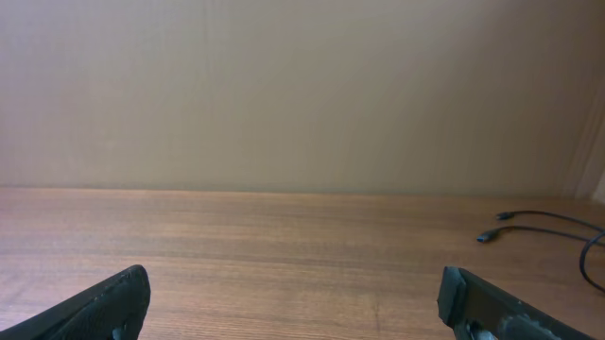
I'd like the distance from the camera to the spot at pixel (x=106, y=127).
Approximately 64.8 cm.

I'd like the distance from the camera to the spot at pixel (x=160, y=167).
Approximately 67.2 cm.

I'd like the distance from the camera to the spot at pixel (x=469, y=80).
Approximately 56.5 cm.

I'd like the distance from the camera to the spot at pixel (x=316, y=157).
Approximately 63.9 cm.

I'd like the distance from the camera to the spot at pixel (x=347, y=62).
Approximately 56.9 cm.

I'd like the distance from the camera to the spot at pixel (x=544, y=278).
Approximately 39.6 cm.

